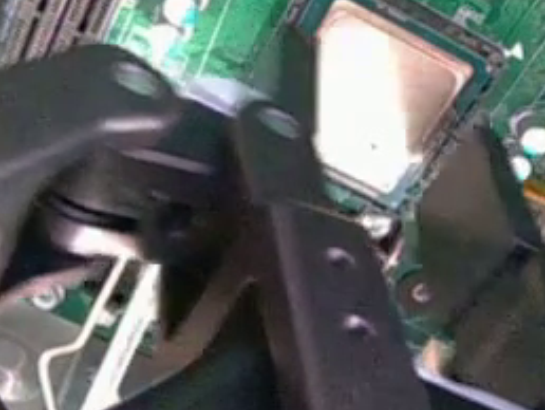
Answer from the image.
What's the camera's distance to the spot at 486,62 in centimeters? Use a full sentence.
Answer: The spot at 486,62 lies at roughly 16.1 cm from the camera.
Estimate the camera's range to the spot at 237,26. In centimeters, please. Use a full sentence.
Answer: The spot at 237,26 appears at a camera distance of 16.4 cm.
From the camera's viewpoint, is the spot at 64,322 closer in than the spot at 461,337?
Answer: no
